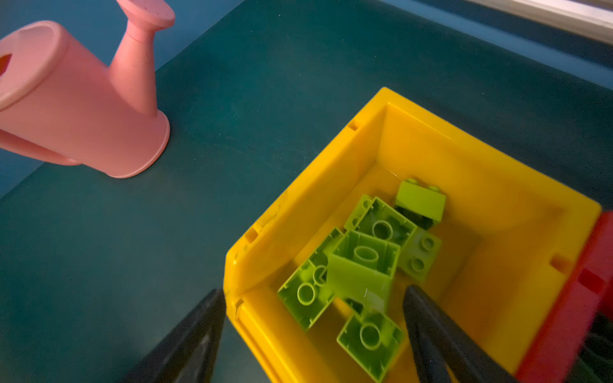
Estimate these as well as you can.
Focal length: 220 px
Question: What's the forward offset of the yellow bin at [514, 229] from the fingertips along the tool axis? Say it as you would aloud.
Answer: five centimetres

Question: In the end effector's frame, what displacement reaches the square lime green lego at [371, 337]? Say it as you would aloud.
Answer: right: four centimetres, down: five centimetres and forward: two centimetres

Question: In this picture, the yellow bin at [514, 229] is left of the gripper or right?
Answer: right

